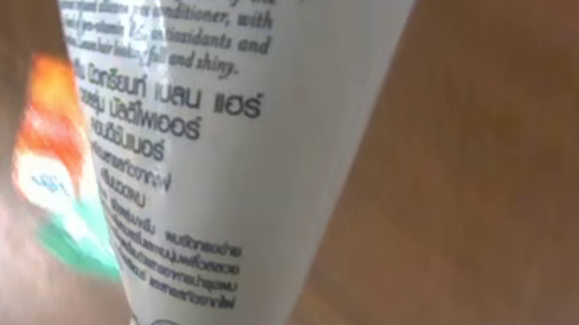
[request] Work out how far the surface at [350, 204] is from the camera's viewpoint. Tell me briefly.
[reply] About 22.5 cm from the camera.
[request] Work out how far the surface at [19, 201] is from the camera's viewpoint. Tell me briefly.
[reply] About 30.4 cm from the camera.
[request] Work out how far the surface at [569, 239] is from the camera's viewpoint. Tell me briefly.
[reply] About 19.7 cm from the camera.
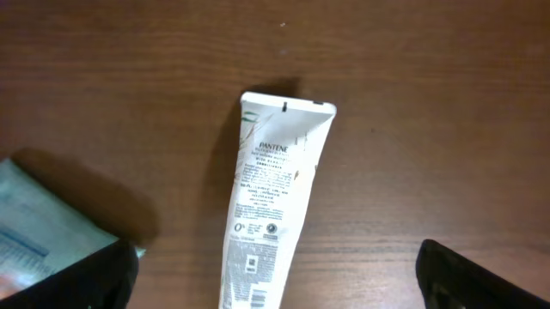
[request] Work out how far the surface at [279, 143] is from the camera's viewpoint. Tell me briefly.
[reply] About 19.4 cm from the camera.
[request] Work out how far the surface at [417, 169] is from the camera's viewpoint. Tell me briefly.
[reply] About 26.3 cm from the camera.
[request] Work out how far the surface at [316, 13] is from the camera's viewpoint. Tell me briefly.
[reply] About 22.9 cm from the camera.
